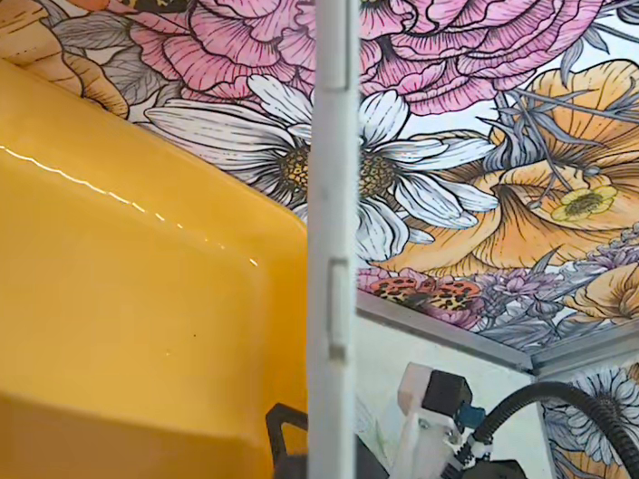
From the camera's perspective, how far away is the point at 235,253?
0.571m

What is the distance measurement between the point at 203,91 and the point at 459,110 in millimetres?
199

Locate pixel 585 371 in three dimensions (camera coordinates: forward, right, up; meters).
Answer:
(0.927, 0.393, -0.176)

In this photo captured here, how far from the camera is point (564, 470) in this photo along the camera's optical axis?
93.2 centimetres

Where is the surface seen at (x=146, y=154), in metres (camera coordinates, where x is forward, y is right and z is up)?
(0.477, -0.135, 0.065)

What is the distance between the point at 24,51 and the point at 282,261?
275mm

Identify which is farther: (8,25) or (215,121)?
(215,121)

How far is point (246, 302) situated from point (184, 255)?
7.3 centimetres

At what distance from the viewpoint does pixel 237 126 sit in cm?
48.0

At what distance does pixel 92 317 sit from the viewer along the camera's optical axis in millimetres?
467

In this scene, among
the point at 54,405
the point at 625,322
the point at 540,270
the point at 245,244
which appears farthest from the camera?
the point at 625,322

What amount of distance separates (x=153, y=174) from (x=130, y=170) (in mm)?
18

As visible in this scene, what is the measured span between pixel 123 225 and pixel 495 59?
31.7cm

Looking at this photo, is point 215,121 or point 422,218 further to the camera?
point 422,218

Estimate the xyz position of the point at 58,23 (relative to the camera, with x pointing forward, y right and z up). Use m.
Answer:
(0.386, -0.170, 0.133)

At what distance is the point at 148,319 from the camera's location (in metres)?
0.497

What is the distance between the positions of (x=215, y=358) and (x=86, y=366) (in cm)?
11.0

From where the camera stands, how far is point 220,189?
20.28 inches

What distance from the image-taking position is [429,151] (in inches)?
20.37

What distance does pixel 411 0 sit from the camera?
0.378 m

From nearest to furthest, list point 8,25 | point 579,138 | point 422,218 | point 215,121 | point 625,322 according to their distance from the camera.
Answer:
1. point 8,25
2. point 215,121
3. point 579,138
4. point 422,218
5. point 625,322

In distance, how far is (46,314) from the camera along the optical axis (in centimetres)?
44.4

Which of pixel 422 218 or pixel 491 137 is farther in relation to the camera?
pixel 422 218
